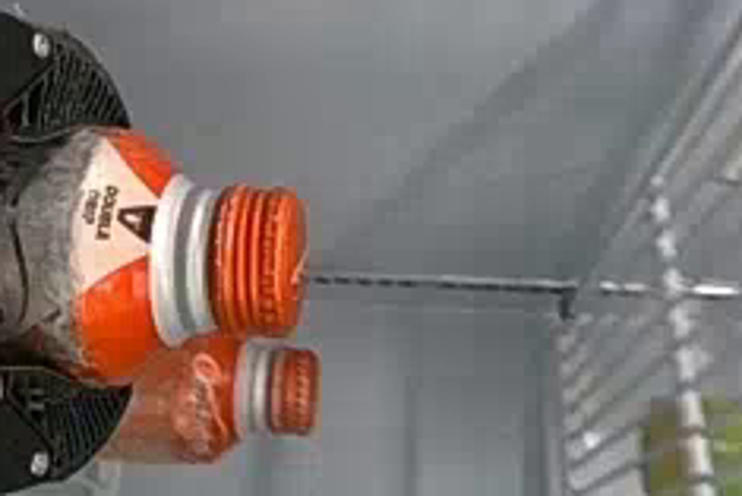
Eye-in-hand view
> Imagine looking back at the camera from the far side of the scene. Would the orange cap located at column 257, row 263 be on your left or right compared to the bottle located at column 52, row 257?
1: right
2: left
2
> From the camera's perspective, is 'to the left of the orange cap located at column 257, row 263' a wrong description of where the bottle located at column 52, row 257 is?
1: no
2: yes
1
